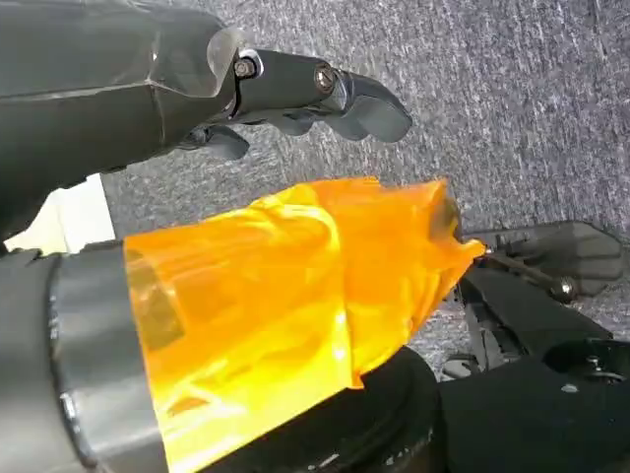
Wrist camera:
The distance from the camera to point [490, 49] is 22 inches.
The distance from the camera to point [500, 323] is 13 inches.
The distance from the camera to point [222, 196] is 33 inches.
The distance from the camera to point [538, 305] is 13 inches.
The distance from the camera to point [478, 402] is 8 inches.
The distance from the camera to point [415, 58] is 24 inches.
